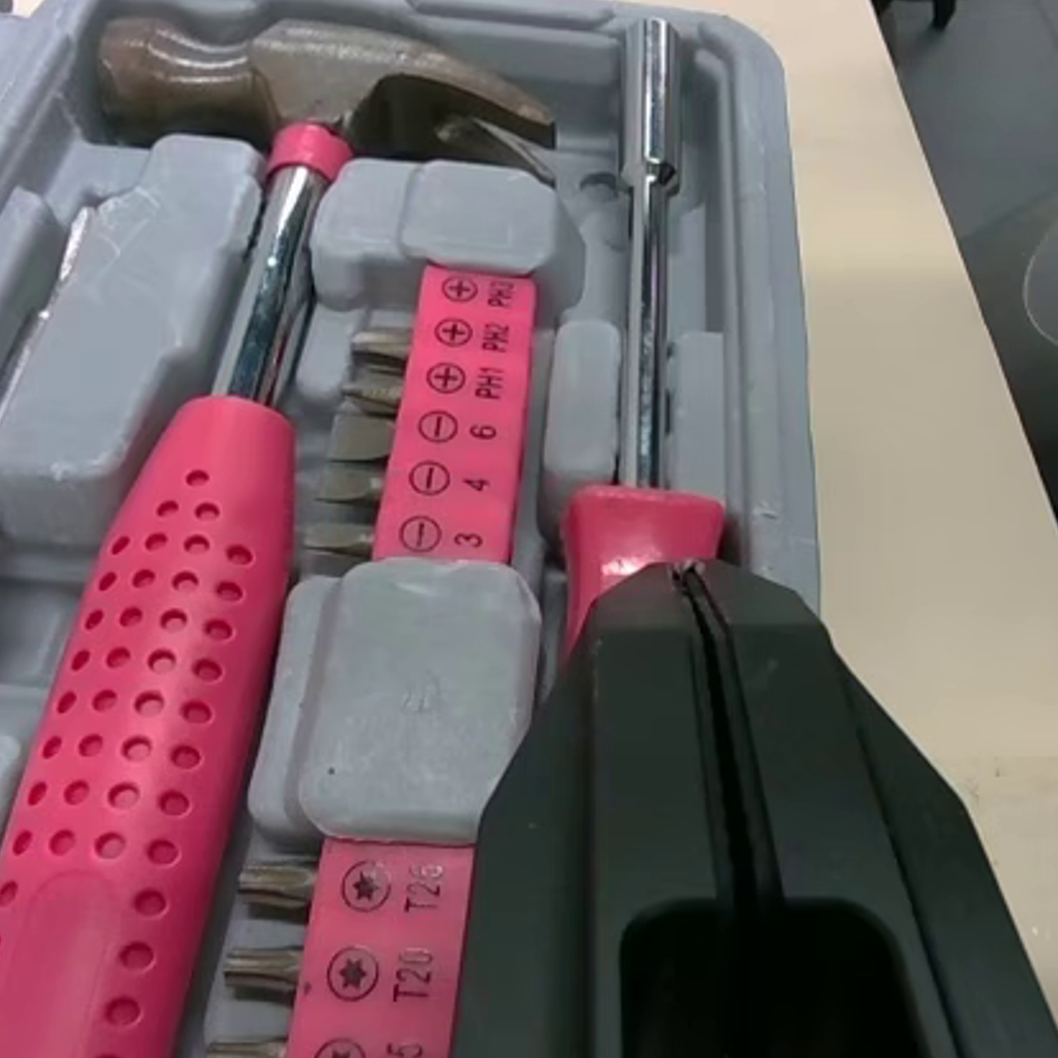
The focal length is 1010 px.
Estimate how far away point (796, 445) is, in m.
0.127
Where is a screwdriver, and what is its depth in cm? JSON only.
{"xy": [67, 1010], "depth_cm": 9.1}
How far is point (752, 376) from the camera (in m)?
0.134
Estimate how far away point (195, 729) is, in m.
0.104
